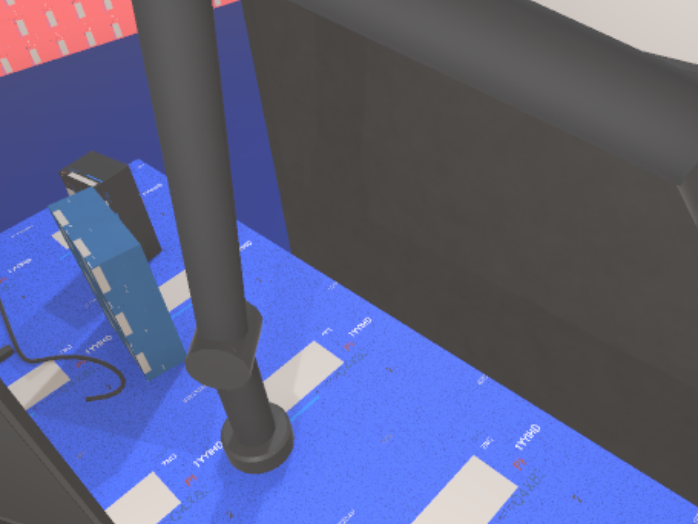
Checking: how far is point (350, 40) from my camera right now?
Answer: 45.0 inches
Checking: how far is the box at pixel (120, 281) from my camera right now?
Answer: 28.8 inches
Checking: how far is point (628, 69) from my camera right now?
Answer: 12.2 inches
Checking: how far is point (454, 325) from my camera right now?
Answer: 54.8 inches
